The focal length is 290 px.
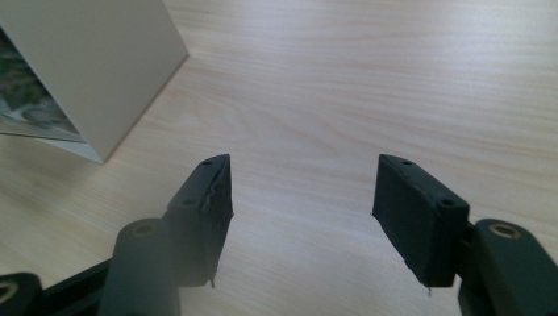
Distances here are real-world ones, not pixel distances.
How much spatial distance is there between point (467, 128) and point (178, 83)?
0.734 feet

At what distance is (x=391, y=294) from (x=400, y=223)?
0.247ft

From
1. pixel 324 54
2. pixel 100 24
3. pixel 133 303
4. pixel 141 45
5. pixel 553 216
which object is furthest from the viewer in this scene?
pixel 324 54

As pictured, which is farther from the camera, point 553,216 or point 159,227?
point 553,216

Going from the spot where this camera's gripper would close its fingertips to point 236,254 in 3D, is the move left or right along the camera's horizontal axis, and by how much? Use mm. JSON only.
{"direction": "left", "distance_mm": 33}

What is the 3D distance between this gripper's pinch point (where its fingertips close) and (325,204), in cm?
6.3

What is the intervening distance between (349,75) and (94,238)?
0.211 meters

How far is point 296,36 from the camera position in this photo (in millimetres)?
259

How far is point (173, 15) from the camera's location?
318mm

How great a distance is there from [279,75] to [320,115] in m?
0.055

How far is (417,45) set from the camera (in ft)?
0.741

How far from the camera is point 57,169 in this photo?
21.8 centimetres

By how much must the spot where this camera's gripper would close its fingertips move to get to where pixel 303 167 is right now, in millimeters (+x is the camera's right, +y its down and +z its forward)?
(7, 0, 71)

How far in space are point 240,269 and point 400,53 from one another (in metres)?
0.197

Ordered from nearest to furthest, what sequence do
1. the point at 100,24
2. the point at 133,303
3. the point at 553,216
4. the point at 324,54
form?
1. the point at 133,303
2. the point at 553,216
3. the point at 100,24
4. the point at 324,54

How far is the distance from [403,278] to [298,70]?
167mm

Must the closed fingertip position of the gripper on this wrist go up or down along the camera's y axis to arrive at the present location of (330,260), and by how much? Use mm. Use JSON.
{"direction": "down", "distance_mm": 48}

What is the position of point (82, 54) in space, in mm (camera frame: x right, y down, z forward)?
(-123, -64, 177)

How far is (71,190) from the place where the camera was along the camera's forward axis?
0.205m

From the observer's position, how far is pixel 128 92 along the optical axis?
215mm

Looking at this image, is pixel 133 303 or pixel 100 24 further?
pixel 100 24

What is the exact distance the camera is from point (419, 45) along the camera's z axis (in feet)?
0.740

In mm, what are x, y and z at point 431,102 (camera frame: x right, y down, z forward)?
(104, -38, 195)

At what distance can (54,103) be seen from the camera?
179mm

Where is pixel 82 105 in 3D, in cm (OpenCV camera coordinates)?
(-12.8, -3.4, 18.5)

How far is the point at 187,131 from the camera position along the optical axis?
21.7 cm

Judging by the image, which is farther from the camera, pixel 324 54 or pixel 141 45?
pixel 324 54
